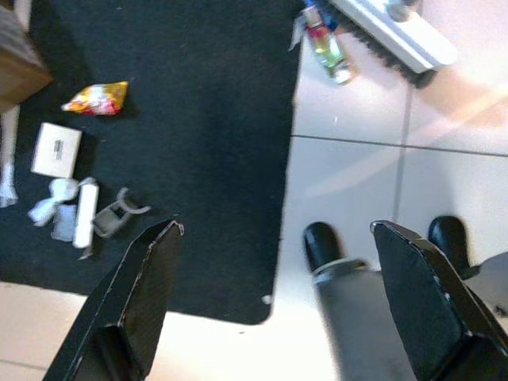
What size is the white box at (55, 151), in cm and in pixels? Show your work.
Real size ≈ 10.1 cm
Opposite edges: (50, 175), (61, 126)
Size in pixels = √((61 - 50)² + (175 - 126)²) = 50 px
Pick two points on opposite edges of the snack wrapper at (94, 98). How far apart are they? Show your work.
Real size ≈ 6.1 cm
Opposite edges: (93, 85), (96, 114)
Size in pixels = √((96 - 93)² + (114 - 85)²) = 29 px
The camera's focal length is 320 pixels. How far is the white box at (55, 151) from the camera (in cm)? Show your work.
Depth = focal length × real size / size in pixels = 320 × 10.1 / 50 = 64.6 cm
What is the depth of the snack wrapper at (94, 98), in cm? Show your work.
Depth = focal length × real size / size in pixels = 320 × 6.1 / 29 = 67.3 cm
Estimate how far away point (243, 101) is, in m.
0.676
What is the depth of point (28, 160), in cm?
71.4
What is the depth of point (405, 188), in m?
0.649
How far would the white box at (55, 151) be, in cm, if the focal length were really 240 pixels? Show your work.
Depth = focal length × real size / size in pixels = 240 × 10.1 / 50 = 48.5 cm
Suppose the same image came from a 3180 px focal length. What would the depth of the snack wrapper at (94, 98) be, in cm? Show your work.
Depth = focal length × real size / size in pixels = 3180 × 6.1 / 29 = 668.9 cm
